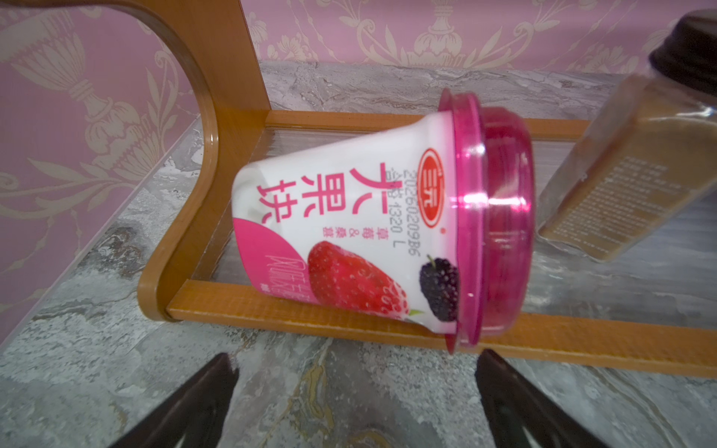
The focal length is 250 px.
depth reading for the spot at pixel (489, 262) (centimeters): 8.0
nearer item, the yogurt cup at pixel (349, 232) vs the spot at pixel (583, 31): yogurt cup at pixel (349, 232)
depth of the spot at pixel (638, 138) (centimeters): 10.1
depth to the spot at pixel (250, 355) (centimeters): 14.4
